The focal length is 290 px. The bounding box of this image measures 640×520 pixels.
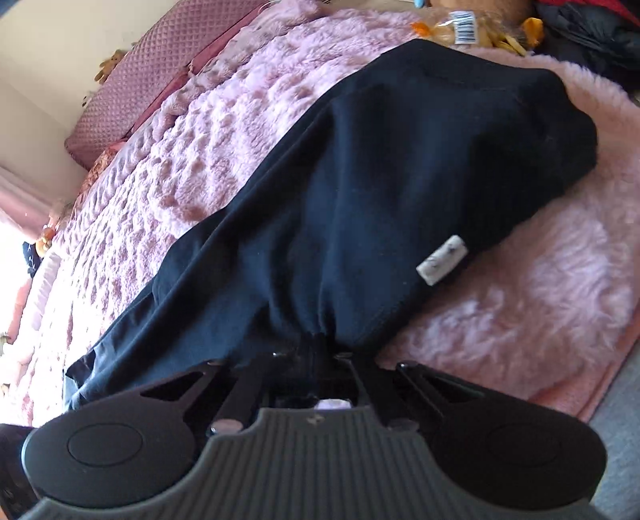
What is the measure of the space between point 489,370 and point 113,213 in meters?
0.974

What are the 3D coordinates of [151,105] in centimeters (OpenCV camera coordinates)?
(-117.9, -115.7, 167.2)

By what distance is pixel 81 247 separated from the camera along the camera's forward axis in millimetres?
982

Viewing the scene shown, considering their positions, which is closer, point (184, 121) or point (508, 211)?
point (508, 211)

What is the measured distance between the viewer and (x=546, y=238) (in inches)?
4.09

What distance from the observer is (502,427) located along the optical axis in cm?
5.1

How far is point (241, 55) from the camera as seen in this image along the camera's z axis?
69.4 centimetres

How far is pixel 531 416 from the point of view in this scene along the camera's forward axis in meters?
0.052

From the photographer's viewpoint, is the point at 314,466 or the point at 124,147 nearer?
the point at 314,466

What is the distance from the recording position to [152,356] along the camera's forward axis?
0.745ft

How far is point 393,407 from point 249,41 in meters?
1.007

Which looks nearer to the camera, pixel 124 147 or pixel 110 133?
pixel 124 147

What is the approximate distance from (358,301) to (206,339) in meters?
0.123

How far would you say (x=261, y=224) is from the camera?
199 millimetres

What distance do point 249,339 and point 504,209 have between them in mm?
150

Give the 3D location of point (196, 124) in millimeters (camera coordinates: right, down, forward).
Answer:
(-276, -331, 597)

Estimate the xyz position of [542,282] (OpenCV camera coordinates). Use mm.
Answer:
(97, 6, 102)

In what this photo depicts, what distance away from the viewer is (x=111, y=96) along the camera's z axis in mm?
1582

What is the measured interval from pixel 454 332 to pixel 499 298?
0.97 inches

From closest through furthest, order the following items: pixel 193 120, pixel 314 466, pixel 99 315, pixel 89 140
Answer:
pixel 314 466
pixel 99 315
pixel 193 120
pixel 89 140

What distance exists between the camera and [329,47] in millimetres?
343

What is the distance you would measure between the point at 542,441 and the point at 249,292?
0.543 feet

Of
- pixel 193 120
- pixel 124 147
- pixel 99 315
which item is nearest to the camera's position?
pixel 99 315
